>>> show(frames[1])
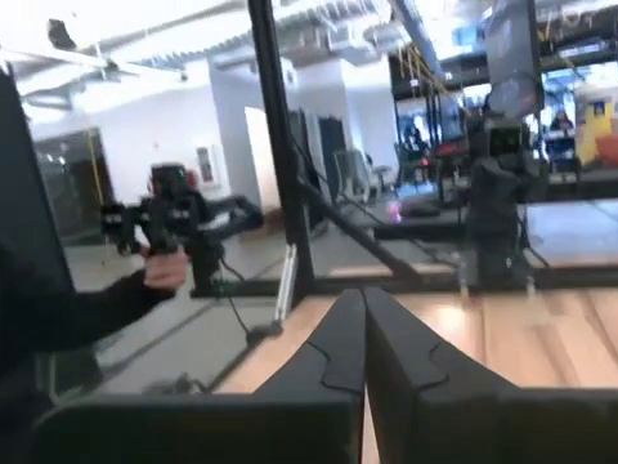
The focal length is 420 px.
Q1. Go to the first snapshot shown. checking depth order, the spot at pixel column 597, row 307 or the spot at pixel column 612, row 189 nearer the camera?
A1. The closer one is the spot at pixel column 597, row 307.

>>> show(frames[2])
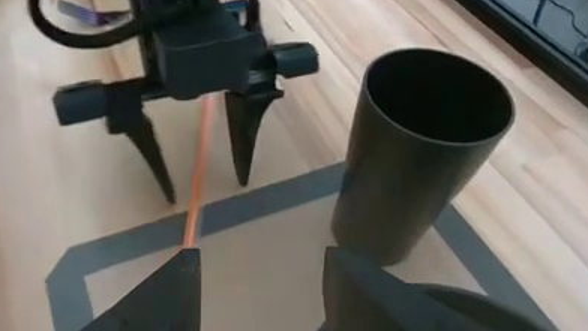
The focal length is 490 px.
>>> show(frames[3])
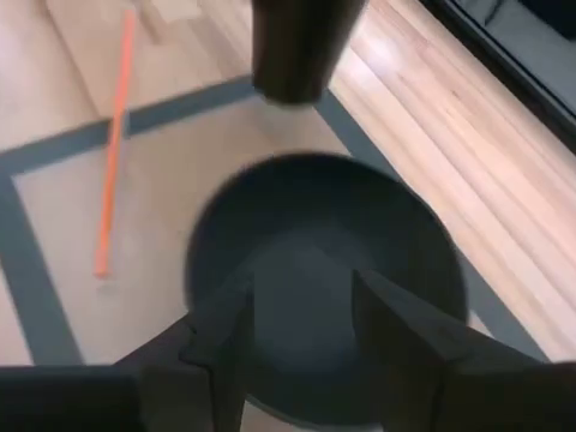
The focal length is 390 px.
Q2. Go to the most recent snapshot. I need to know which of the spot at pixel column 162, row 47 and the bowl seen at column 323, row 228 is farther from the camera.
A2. The spot at pixel column 162, row 47 sits farther back.

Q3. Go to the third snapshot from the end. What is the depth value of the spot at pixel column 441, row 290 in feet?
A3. The camera is 2.5 ft from the spot at pixel column 441, row 290.

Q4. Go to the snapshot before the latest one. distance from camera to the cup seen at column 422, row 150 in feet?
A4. Roughly 0.8 ft from the viewpoint.

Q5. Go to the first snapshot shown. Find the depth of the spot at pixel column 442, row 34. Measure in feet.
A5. The spot at pixel column 442, row 34 sits about 14.5 ft away.

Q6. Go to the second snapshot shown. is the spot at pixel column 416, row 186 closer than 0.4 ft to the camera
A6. No.

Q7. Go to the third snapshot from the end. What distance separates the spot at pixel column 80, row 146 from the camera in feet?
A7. Around 15.6 ft.

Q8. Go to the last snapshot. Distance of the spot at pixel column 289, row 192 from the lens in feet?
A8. Approximately 0.8 ft.

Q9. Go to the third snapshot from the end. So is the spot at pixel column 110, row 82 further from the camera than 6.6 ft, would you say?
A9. Yes.

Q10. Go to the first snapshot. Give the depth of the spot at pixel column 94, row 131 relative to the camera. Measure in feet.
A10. I'd say 15.7 ft.

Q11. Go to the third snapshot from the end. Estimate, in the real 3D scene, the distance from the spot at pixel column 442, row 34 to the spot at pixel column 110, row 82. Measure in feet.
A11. It's about 12.1 ft.

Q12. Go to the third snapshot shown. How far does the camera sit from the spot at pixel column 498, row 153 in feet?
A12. It's roughly 1.2 ft from the lens.

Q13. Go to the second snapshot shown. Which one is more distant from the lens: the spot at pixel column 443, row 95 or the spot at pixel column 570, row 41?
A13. The spot at pixel column 570, row 41, I'd say.

